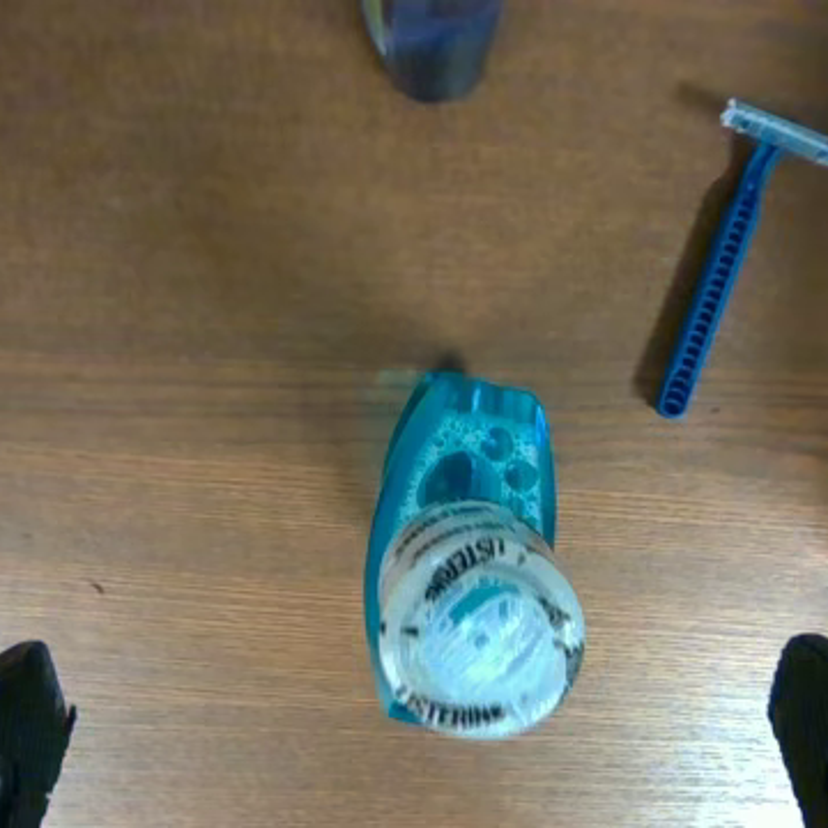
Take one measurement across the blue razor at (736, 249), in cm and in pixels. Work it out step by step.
Real span ≈ 11.3 cm
Edges: (671, 417), (788, 119)
Apparent span = √((788 - 671)² + (417 - 119)²) = 320 px
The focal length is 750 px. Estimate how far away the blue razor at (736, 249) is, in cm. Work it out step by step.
Depth = focal length × real span / apparent span = 750 × 11.3 / 320 = 26.5 cm
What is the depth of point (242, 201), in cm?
27.7
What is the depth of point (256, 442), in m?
0.284
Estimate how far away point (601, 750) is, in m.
0.296
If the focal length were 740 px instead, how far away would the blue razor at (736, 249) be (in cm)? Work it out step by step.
Depth = focal length × real span / apparent span = 740 × 11.3 / 320 = 26.1 cm
